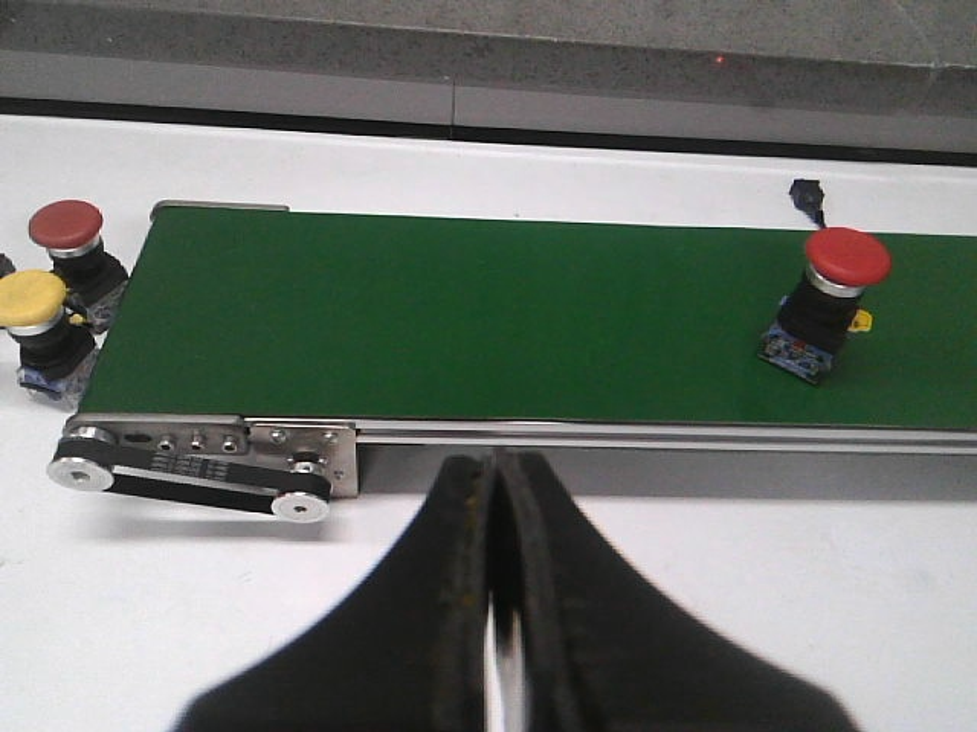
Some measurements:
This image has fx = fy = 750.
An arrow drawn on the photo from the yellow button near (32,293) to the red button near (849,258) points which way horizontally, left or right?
Right

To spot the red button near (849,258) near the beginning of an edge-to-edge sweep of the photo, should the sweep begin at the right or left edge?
Right

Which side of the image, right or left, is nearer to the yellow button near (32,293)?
Left

